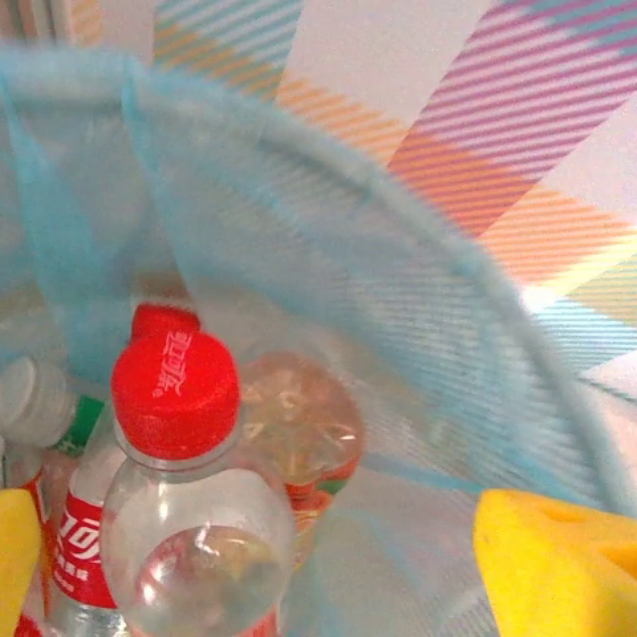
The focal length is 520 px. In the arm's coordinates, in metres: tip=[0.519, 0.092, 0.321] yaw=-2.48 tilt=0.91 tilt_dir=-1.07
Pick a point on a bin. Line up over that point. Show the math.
Bin: at (418, 266)
Where the gripper would land: (214, 533)
Offset right in the image ≈ 0.056 m
Offset up in the image ≈ 0.074 m
Image right, in the arm's axes = (cos(yaw), sin(yaw)) = (cos(-2.48), sin(-2.48)) = (-0.789, -0.614)
Image up, in the arm's axes = (-sin(yaw), cos(yaw)) = (0.614, -0.789)
Move = offset right × image right + offset up × image up = 0.056 × (-0.789, -0.614) + 0.074 × (0.614, -0.789) = (0.001, -0.093) m
New position = tip + move = (0.519, 0.092) + (0.001, -0.093) = (0.520, -0.001) m
Distance to move = √(0.001² + (-0.093)²) = 0.093 m
Lined up to begin with (within 0.02 m)? 0.093 ≥ 0.02, so no
